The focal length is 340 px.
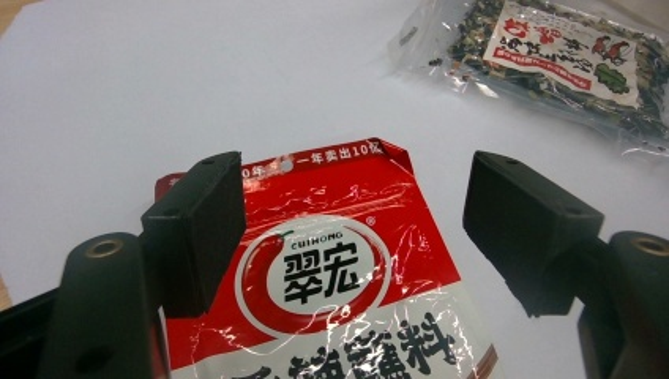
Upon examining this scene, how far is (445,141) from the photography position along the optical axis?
9.76 inches

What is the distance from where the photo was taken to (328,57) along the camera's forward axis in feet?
0.939

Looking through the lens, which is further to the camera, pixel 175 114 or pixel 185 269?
pixel 175 114

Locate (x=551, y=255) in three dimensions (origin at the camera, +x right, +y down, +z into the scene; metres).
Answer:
(0.049, 0.015, 0.076)

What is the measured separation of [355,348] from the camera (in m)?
0.167

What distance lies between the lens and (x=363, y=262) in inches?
7.61

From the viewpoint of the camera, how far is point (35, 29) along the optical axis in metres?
0.278

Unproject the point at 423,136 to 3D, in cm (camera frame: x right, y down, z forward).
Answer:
(6.5, -3.9, 24.9)

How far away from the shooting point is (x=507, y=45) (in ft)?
0.945

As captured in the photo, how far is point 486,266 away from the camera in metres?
0.201

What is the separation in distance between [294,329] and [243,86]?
0.181 meters

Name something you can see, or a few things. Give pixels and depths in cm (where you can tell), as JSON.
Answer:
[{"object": "clear packet", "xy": [551, 63]}, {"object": "red packet", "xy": [332, 277], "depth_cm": 18.8}]

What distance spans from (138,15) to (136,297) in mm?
323

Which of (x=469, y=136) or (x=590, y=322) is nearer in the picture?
(x=590, y=322)

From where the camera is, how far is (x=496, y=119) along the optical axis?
0.864 ft

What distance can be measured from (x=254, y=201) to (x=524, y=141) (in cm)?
20.0

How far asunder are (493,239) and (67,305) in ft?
0.320

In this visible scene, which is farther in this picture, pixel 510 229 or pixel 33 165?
pixel 33 165
